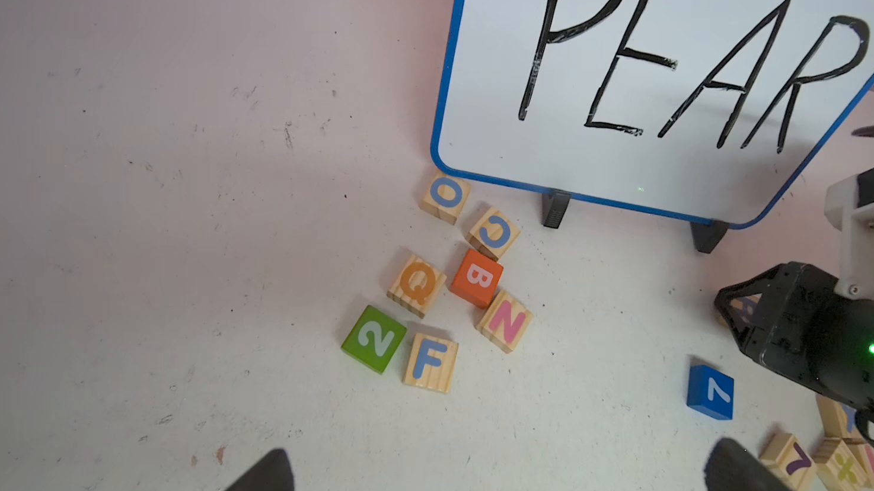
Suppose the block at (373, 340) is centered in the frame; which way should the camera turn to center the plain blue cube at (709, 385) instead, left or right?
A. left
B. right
B
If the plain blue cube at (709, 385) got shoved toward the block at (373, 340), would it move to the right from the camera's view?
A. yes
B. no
B
